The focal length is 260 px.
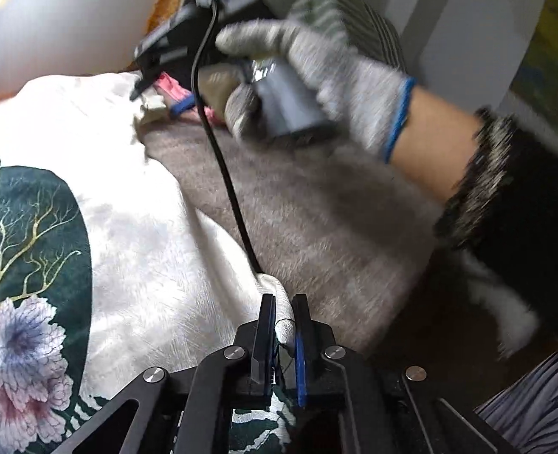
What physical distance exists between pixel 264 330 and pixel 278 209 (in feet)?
0.46

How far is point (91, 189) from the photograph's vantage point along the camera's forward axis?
153 mm

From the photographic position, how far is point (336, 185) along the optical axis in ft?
0.96

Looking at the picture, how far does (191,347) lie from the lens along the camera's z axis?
109 mm

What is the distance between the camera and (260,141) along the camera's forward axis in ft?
0.58

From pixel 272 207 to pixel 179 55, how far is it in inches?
6.46

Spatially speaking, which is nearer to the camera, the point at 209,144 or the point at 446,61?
the point at 209,144

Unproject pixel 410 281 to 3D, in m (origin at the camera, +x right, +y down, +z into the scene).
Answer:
(0.121, 0.050, 0.218)

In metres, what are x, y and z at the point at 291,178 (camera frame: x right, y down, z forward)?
(0.013, -0.050, 0.268)

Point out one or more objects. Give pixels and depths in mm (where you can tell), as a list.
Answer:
- black cable (226, 173)
- fuzzy grey-brown blanket (311, 215): 234 mm
- striped cushion (345, 15): 507 mm

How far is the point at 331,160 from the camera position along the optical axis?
0.34 metres

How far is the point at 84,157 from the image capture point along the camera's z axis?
176 mm

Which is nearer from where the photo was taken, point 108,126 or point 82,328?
point 82,328

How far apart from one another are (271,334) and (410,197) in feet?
1.10

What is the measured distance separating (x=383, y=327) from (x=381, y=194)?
7.71 inches

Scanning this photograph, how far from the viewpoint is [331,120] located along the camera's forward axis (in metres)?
0.16

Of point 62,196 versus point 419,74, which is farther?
point 419,74

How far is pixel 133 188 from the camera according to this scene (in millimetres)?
163
